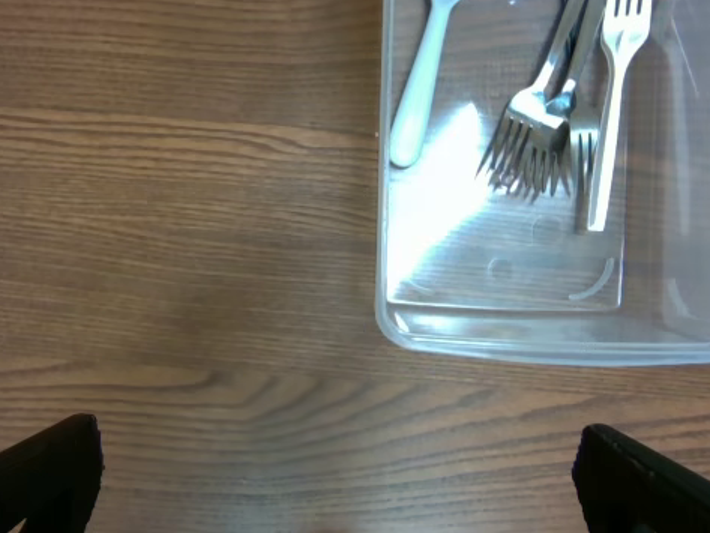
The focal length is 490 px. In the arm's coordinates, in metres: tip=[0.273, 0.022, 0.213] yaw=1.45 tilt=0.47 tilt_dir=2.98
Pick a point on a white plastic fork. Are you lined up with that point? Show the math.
White plastic fork: pixel (634, 35)
Going straight down, the gripper lands at: (331, 324)
Error right in the picture ~ 0.191 m
Error up in the picture ~ 0.187 m
Picture right, in the arm's axes = (cos(yaw), sin(yaw)) = (cos(1.45), sin(1.45)) = (0.121, 0.993)
Picture up, in the arm's axes = (-sin(yaw), cos(yaw)) = (-0.993, 0.121)
Move = error right * picture right + error up * picture up = 0.191 * (0.121, 0.993) + 0.187 * (-0.993, 0.121) = (-0.163, 0.212) m
Target = tip + move = (0.273, 0.022) + (-0.163, 0.212) = (0.110, 0.234) m
Distance to move = sqrt((-0.163)**2 + 0.212**2) = 0.267 m
Lined up (within 0.02 m)? 0.267 >= 0.02, so no
